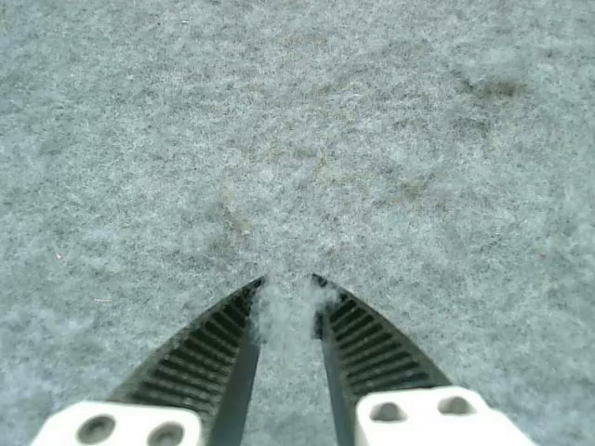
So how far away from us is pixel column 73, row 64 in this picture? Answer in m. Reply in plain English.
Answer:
From the viewpoint of this photo, pixel column 73, row 64 is 0.194 m away.
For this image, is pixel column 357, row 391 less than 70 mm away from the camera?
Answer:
no
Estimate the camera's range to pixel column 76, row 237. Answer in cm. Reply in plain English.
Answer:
The camera is separated from pixel column 76, row 237 by 16.8 cm.
